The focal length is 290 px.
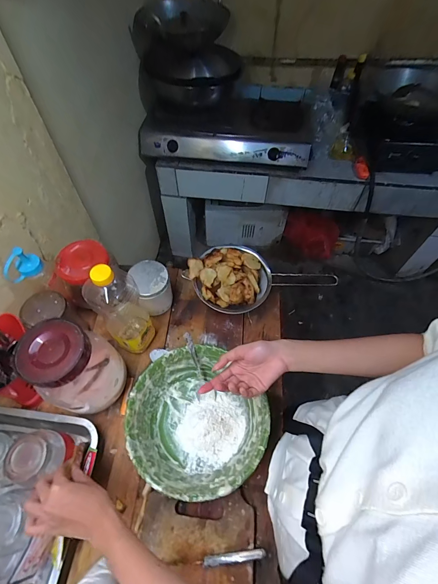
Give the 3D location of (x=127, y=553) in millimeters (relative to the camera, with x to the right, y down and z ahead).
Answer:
(-104, 298, 332)

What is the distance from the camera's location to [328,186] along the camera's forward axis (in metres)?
1.261

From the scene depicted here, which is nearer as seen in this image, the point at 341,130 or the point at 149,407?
the point at 149,407

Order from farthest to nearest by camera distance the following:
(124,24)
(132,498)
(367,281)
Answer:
1. (367,281)
2. (124,24)
3. (132,498)

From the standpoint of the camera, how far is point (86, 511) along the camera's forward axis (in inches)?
14.83

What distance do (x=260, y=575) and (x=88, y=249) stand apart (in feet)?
2.128

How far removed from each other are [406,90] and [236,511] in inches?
67.89

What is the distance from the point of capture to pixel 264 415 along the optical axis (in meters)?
0.496

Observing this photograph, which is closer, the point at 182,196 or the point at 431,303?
the point at 182,196

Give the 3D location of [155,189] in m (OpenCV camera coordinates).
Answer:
(-0.292, -0.470, 1.334)

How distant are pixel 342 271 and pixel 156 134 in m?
1.283

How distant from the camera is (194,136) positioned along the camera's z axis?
3.900ft

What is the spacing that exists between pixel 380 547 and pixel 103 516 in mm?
331

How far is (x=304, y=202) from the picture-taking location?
1.344 meters

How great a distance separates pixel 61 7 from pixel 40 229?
0.822 meters

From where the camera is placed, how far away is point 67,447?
0.497 m

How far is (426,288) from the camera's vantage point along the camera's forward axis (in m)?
1.588

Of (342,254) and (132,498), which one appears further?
(342,254)

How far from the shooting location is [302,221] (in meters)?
1.626

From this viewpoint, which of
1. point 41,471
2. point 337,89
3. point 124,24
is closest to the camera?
point 41,471

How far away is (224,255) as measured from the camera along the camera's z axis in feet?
2.206

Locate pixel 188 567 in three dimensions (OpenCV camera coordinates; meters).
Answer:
(-0.046, 0.415, 0.438)

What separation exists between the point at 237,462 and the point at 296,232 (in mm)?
1417
